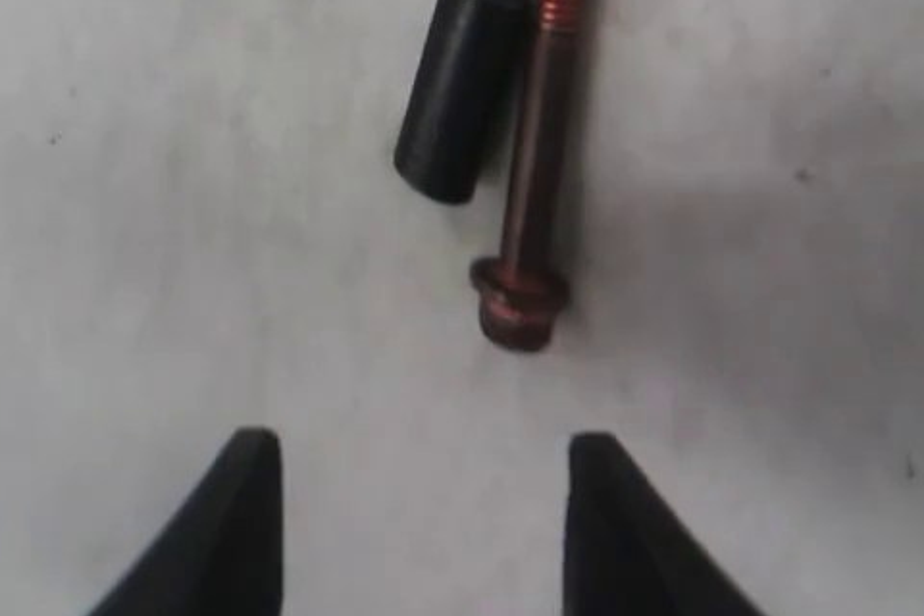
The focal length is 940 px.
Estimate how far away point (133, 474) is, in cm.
25.6
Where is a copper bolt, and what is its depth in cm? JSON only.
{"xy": [541, 79], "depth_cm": 17.8}
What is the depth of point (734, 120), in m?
0.17
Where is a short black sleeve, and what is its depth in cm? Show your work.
Location: (459, 79)
Endpoints: (418, 71), (509, 96)
Size in pixels = √((509 − 418)² + (96 − 71)²) = 94 px
Real size ≈ 1.8 cm
Distance = focal length × real size ÷ size in pixels = 940 × 1.8 ÷ 94 = 18.0 cm
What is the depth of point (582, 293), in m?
0.19
